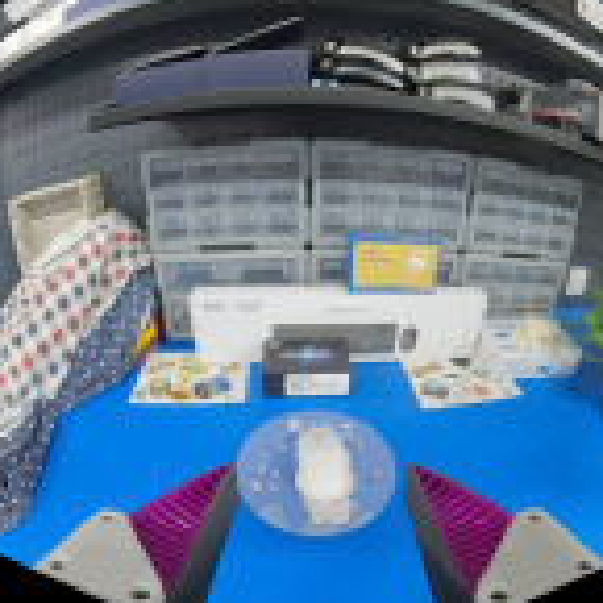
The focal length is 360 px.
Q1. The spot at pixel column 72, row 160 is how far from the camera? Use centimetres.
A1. ~68.4 cm.

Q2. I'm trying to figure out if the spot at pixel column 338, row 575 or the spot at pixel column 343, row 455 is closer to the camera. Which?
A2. The spot at pixel column 338, row 575.

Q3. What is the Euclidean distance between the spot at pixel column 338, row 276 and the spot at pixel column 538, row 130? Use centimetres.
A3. ~42.4 cm.

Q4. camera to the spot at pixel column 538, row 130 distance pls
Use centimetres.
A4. ~38.7 cm.

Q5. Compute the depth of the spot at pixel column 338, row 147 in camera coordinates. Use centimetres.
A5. ~54.7 cm.

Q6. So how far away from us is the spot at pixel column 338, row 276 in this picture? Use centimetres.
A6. ~65.4 cm.

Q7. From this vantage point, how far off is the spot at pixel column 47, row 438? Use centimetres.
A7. ~44.1 cm.

